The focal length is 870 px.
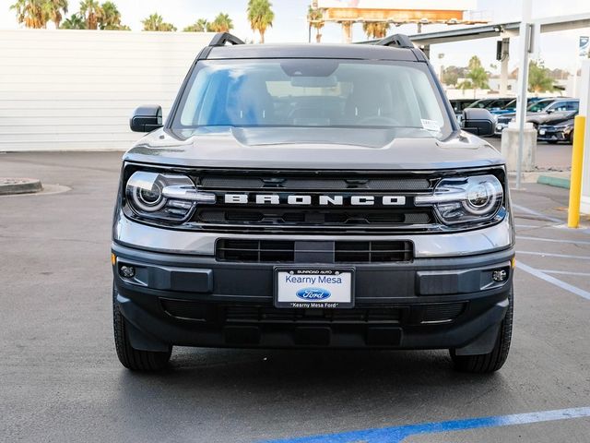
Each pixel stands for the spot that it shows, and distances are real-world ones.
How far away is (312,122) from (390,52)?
887mm

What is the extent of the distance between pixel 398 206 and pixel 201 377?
1.44m

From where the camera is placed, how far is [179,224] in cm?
389

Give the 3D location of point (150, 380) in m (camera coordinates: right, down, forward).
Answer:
(-0.74, 0.81, 4.43)

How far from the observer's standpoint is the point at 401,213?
152 inches

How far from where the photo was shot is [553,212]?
12.0 metres

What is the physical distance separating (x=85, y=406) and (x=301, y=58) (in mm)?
2514

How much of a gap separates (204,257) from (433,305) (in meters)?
1.04

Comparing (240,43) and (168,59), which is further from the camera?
(168,59)

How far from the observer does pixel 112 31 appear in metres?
27.1

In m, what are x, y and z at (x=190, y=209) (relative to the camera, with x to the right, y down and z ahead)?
(-0.47, -0.05, 3.88)

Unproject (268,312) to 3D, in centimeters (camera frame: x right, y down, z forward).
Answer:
(-12, 40, 382)

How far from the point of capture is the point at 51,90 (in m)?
27.0

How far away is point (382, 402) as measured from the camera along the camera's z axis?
13.6 feet

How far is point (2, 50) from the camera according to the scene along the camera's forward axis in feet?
86.9

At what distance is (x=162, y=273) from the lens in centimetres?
383

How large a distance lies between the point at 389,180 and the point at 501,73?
4973 centimetres

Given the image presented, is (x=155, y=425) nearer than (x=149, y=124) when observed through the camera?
Yes

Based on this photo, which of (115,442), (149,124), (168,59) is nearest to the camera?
(115,442)

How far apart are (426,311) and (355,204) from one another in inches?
22.5

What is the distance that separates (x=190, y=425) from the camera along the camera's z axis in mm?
3811

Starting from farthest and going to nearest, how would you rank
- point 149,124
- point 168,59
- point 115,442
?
point 168,59 > point 149,124 > point 115,442

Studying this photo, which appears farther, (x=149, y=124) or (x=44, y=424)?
(x=149, y=124)
